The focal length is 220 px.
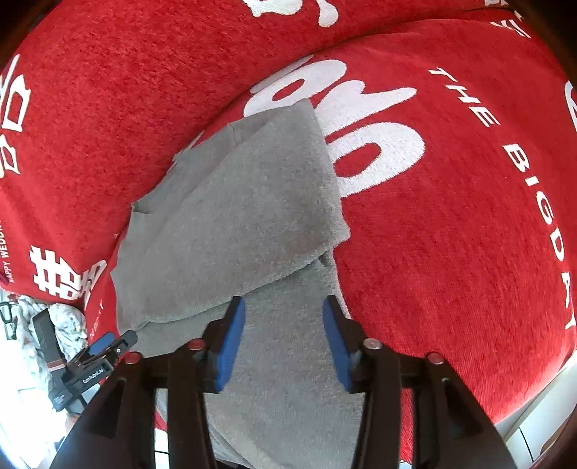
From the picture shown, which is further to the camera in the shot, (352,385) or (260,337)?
(260,337)

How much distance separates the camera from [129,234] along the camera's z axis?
0.39 meters

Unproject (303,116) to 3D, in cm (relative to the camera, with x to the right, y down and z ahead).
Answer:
(2.1, -13.4, 20.4)

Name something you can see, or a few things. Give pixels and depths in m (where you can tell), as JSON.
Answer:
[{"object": "light floor", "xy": [534, 429]}, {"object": "sweater", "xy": [245, 217], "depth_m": 0.216}, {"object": "pale patterned cloth", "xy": [68, 326]}]

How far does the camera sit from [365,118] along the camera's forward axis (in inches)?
7.60

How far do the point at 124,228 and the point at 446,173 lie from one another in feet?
1.90

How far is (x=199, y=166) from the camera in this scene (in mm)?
289

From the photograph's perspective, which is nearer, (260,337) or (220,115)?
(260,337)

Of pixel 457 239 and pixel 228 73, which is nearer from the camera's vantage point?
pixel 457 239

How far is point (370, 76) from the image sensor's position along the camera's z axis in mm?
195

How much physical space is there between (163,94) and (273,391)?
0.37 m

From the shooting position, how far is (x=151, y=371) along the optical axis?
0.213 ft

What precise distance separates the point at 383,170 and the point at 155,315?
0.34 metres

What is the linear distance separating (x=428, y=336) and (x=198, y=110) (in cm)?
37.8

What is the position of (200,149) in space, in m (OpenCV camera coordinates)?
(-0.123, -0.142, 0.294)

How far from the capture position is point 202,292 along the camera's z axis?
23.5 cm

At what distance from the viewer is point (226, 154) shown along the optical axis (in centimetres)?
26.3

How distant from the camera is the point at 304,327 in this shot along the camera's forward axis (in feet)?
0.61
